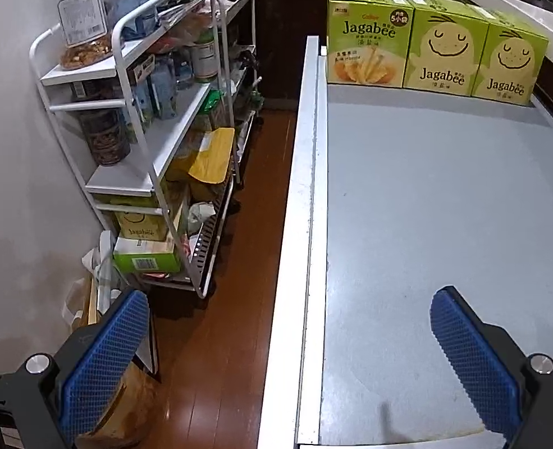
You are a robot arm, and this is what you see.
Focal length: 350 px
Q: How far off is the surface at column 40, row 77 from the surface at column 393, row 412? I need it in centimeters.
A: It's about 64.4 cm.
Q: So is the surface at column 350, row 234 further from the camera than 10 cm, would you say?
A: yes
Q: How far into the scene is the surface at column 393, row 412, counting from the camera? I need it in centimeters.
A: Its depth is about 17.1 cm.
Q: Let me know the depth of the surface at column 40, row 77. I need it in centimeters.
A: Approximately 44.2 cm.
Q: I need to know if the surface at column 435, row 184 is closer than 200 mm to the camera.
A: no
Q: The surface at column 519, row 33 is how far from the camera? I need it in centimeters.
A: 31.0 cm, roughly.
